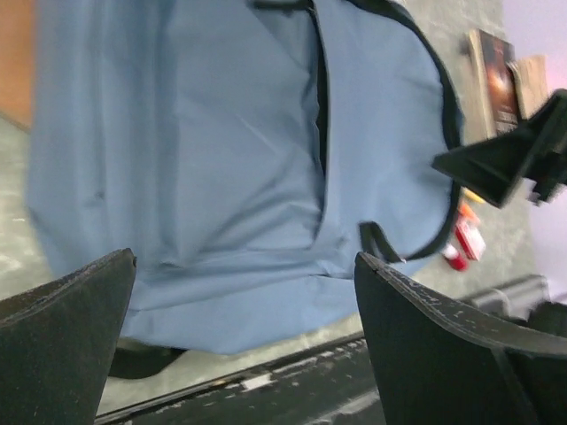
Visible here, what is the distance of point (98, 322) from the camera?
11.2 cm

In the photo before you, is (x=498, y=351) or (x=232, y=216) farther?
(x=232, y=216)

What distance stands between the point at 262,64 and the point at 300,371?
29.5 cm

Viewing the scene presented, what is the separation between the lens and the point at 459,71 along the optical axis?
0.66m

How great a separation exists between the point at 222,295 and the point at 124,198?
10.8 cm

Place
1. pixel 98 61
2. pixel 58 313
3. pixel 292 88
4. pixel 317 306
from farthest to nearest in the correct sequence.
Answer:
1. pixel 317 306
2. pixel 292 88
3. pixel 98 61
4. pixel 58 313

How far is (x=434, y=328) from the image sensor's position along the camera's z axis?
3.29 inches

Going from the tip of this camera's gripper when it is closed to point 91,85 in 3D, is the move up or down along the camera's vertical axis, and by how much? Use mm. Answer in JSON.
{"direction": "up", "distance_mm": 91}

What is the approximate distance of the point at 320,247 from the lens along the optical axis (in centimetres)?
33.8

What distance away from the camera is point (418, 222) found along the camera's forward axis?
0.42 meters

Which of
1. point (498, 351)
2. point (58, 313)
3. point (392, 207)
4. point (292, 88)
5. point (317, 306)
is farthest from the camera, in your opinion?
point (392, 207)

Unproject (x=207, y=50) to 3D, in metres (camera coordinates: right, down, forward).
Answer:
(-0.054, -0.115, 0.268)

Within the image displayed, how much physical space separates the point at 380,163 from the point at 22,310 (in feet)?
1.28

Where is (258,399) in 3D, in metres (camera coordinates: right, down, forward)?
(-0.024, 0.176, 0.356)

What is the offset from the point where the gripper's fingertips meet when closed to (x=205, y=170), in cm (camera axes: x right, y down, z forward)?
(-3.8, -4.8, 11.6)

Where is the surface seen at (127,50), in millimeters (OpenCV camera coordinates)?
(-96, -99, 227)

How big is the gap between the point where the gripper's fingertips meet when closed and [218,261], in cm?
13.2

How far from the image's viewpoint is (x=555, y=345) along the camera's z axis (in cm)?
6.6

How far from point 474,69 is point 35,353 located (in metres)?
0.72

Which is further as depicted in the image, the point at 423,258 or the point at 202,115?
the point at 423,258

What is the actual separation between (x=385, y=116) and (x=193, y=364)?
1.040 ft

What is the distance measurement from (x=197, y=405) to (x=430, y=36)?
1.987 ft

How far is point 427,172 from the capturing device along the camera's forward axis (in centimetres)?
43.0

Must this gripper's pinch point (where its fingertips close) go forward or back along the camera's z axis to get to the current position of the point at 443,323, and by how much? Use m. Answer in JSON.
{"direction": "back", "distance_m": 0.066}

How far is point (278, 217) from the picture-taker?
11.99 inches

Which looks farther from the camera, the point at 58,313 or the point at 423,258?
the point at 423,258

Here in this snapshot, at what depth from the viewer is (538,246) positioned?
783 mm
